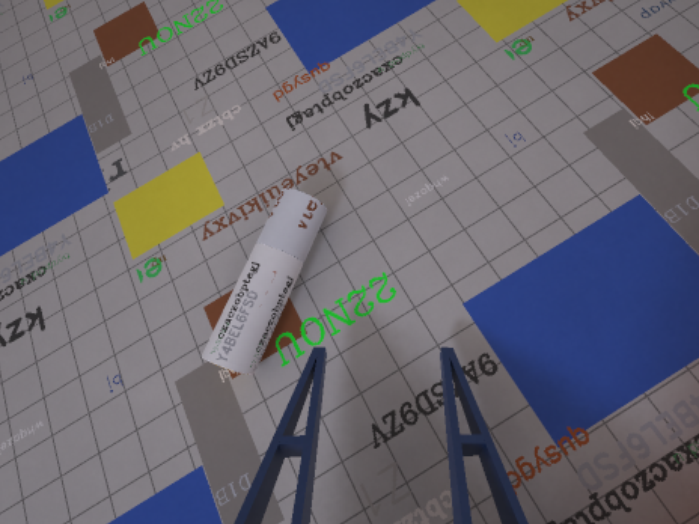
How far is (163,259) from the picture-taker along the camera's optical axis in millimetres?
181

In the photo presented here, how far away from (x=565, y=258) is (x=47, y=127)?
0.248 metres

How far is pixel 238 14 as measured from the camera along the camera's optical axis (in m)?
0.217

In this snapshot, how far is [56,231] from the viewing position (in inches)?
7.91

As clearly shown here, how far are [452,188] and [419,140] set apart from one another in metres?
0.026

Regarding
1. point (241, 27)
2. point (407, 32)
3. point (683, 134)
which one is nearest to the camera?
point (683, 134)

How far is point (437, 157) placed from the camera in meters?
0.162

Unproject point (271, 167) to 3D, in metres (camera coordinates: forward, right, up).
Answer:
(0.181, -0.032, 0.040)

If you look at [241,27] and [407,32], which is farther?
[241,27]

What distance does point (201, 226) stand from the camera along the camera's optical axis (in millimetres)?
181

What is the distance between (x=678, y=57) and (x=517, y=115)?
0.066m

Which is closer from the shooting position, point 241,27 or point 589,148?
point 589,148

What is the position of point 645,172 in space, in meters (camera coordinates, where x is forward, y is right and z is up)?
(0.137, 0.107, 0.032)

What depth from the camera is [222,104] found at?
0.200 metres

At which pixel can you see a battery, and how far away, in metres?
(265,283), 0.145 metres

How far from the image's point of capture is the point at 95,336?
177mm

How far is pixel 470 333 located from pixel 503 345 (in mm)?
11

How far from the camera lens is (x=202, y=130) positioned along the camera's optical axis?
7.80 inches
